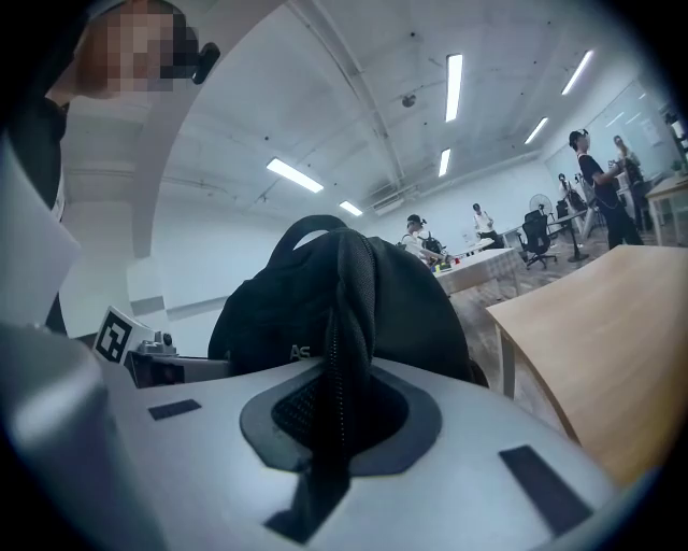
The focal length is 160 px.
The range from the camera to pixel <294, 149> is 226.2 centimetres.
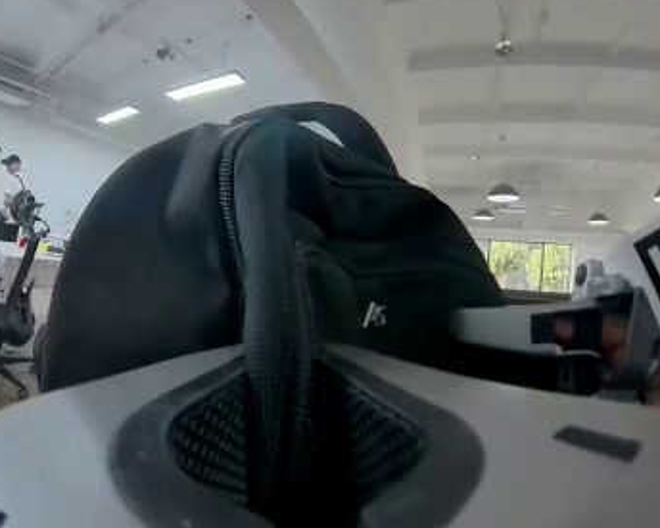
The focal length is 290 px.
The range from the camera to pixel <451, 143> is 558.2 centimetres.
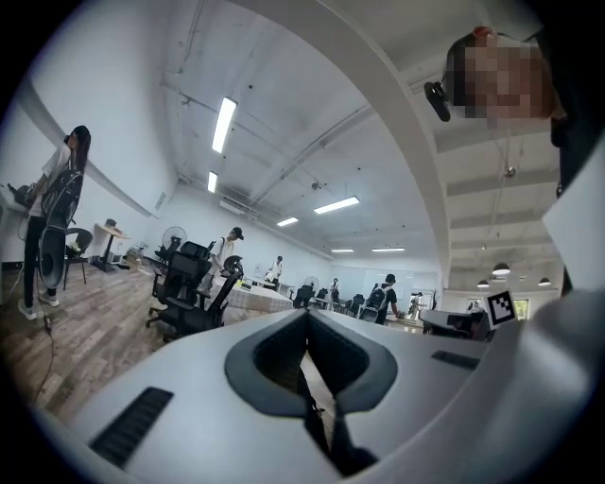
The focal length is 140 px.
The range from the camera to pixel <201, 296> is 139.0 centimetres.
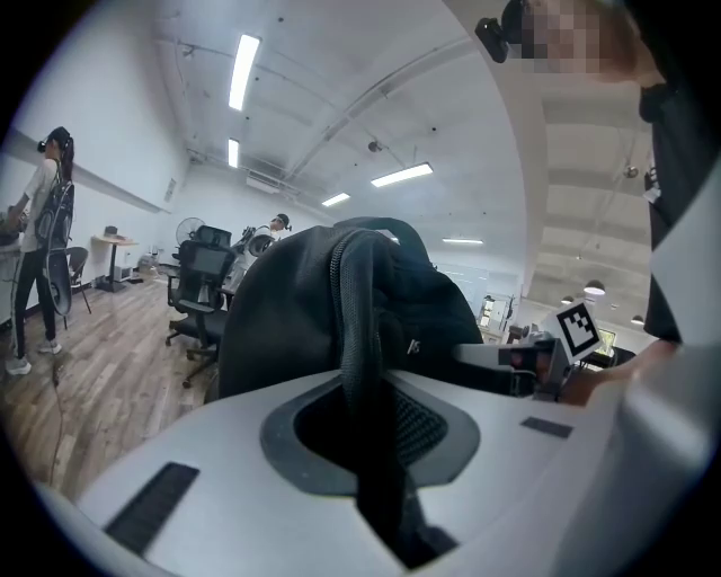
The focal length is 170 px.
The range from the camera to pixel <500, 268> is 487.8 centimetres.
